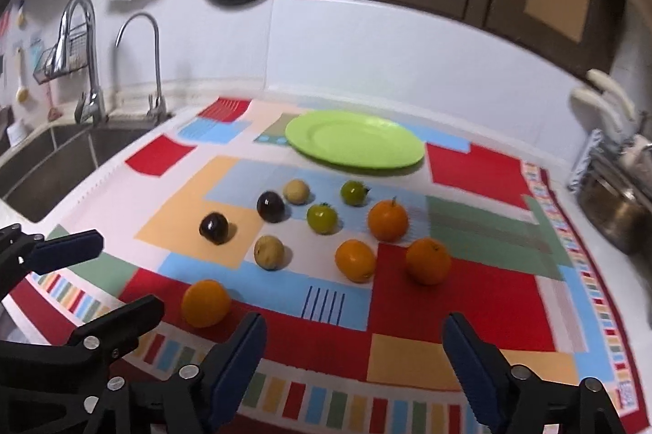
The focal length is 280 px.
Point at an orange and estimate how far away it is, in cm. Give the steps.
Location: (354, 256)
Edges: (340, 245), (371, 276)
Size in pixels = sqrt((371 - 340)**2 + (276 - 245)**2) = 44 px
True size ~ 3.5 cm
Depth = focal length * true size / size in pixels = 280 * 3.5 / 44 = 22.3 cm
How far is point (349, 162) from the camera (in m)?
0.35
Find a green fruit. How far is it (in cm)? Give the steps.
Location: (321, 217)
Edges: (306, 218), (337, 218)
Size in pixels = 337 - 306 = 31 px
True size ~ 2.9 cm
Depth = focal length * true size / size in pixels = 280 * 2.9 / 31 = 26.2 cm
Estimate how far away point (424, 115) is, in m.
0.49
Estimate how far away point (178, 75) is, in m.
0.48
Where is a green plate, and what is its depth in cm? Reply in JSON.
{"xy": [339, 137], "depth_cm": 43.1}
